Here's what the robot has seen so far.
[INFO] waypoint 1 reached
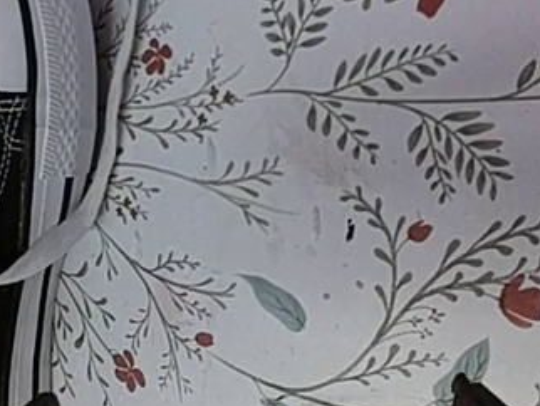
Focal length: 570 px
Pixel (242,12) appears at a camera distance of 17.1 cm.
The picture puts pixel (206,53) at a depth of 18.1 cm.
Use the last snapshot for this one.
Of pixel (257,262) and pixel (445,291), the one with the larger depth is pixel (257,262).
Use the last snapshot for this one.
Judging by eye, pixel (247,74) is 17.2 cm from the camera.
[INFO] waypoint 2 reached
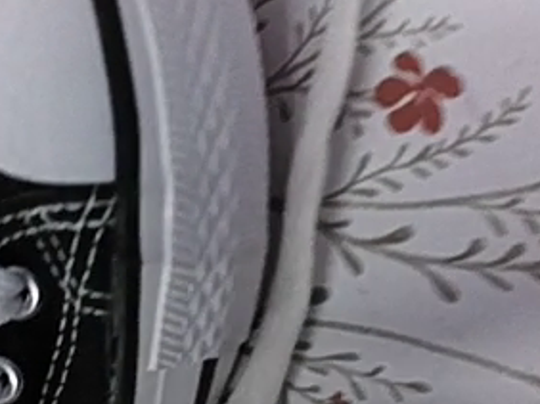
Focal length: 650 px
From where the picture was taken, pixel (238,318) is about 11.2 cm away.
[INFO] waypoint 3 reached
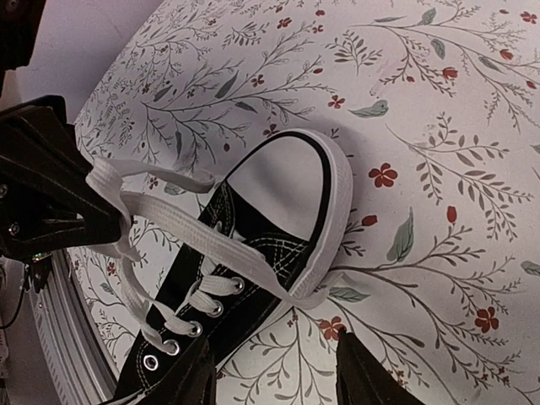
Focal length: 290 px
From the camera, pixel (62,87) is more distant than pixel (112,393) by 26.3 cm.
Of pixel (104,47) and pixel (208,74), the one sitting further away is pixel (104,47).
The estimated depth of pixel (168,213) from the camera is 10.4 cm.
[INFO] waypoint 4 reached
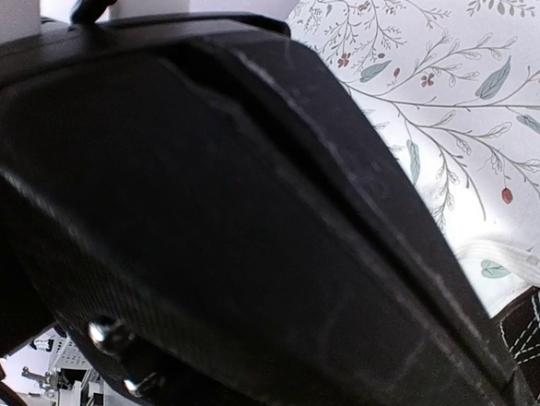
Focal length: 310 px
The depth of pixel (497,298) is 11.2 cm.
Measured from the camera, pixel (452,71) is 16.9 cm away.
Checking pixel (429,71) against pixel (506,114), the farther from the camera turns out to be pixel (429,71).
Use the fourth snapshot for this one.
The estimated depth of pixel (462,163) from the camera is 15.0 cm.
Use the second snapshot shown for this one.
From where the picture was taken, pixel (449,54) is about 9.7 cm away.
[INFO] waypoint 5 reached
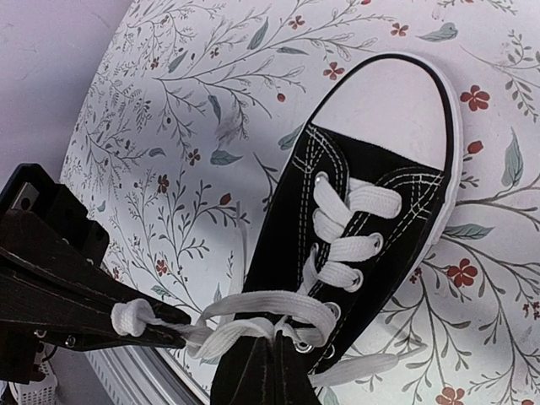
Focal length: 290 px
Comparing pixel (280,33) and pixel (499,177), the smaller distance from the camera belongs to pixel (499,177).
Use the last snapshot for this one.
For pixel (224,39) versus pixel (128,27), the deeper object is pixel (128,27).
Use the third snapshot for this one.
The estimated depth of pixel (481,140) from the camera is 14.0 cm.
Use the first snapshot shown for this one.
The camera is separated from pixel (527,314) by 12.9 cm.
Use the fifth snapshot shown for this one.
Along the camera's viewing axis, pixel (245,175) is 20.4 cm out.
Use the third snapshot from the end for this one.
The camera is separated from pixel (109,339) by 23.8 cm.
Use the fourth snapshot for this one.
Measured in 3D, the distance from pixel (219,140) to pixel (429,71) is 21.2 cm.
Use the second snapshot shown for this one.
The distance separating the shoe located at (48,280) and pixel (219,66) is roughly 4.3 cm.
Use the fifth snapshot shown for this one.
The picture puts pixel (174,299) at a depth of 23.0 cm.
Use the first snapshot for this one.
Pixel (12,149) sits 19.4 cm from the camera.
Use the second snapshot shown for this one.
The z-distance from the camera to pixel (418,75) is 10.0 cm.
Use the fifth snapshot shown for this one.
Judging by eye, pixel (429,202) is 10.6 cm from the camera.
